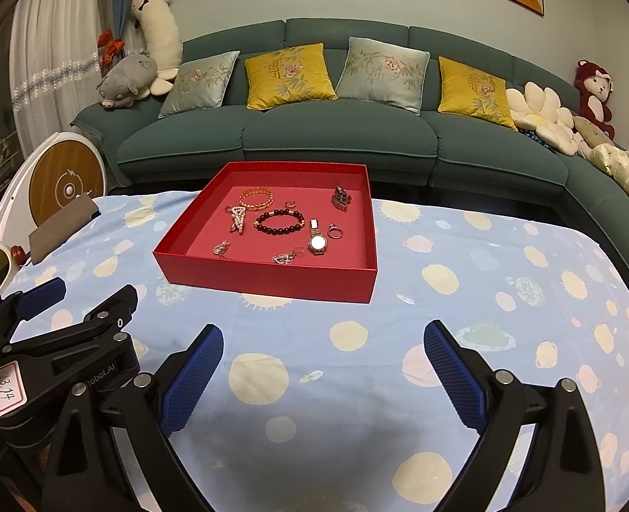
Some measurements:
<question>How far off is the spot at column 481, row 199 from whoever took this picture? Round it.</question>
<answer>That's 94 cm.</answer>
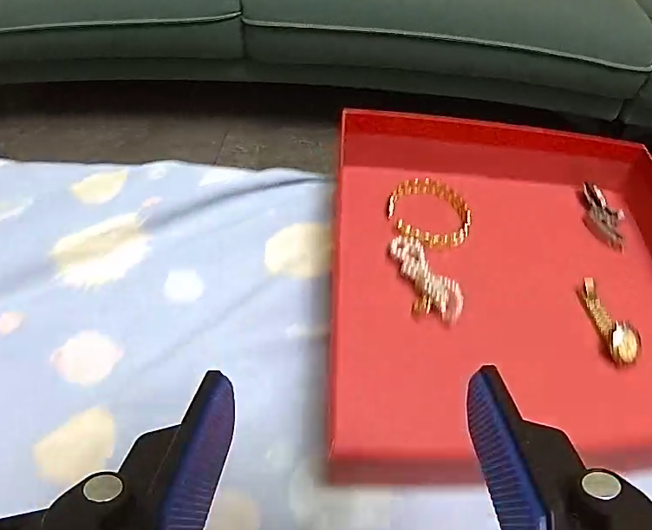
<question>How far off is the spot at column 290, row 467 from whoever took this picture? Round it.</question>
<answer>That's 24 cm.</answer>
